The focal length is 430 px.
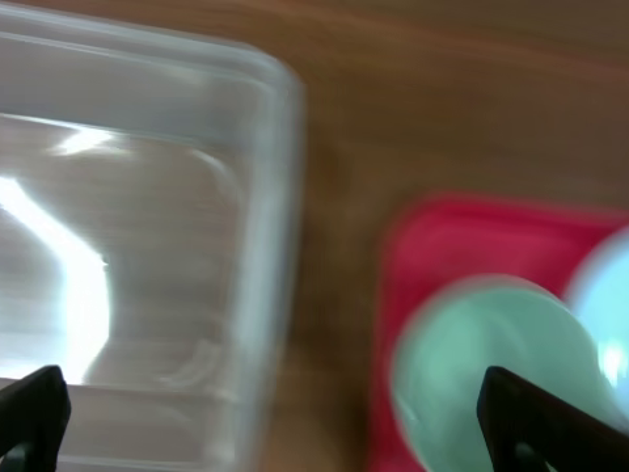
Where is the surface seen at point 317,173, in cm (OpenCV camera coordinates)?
(0.1, -4.1, 28.5)

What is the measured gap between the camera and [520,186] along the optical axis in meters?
0.311

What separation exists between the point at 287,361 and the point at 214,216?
4.00 inches

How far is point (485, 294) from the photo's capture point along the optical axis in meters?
0.258

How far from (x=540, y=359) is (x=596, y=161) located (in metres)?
0.160

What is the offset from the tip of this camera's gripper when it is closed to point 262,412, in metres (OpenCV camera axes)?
(-0.023, 0.074, 0.163)

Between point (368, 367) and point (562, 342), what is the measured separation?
0.366ft

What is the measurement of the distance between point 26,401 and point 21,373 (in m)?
0.203

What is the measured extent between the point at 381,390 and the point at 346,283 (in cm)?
7.0

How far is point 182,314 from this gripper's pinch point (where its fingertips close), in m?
0.176

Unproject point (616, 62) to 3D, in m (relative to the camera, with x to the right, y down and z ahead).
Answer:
(0.227, -0.132, 0.341)

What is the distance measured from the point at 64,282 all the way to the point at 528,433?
9.86 inches

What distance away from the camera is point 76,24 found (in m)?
0.265

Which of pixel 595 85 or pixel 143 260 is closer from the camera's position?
pixel 143 260

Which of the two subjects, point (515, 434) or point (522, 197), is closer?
point (515, 434)

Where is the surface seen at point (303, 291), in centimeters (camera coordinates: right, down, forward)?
(-0.8, 3.5, 27.2)

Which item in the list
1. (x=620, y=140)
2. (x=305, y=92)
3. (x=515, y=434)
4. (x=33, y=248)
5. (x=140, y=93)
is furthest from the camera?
(x=620, y=140)

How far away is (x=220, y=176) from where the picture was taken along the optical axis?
271 mm

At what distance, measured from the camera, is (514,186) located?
310 mm

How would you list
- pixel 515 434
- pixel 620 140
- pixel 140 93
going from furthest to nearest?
1. pixel 620 140
2. pixel 140 93
3. pixel 515 434

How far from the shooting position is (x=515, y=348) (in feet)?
0.858

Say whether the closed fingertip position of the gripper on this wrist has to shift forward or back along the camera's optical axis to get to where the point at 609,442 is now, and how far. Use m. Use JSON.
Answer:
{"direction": "back", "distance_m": 0.029}

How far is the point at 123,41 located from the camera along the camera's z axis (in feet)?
0.887

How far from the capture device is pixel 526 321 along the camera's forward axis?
0.848 ft

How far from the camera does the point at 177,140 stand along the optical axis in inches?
10.57

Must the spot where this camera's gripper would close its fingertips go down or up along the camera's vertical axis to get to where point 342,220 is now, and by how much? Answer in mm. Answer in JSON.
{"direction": "up", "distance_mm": 44}

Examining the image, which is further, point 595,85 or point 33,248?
point 595,85
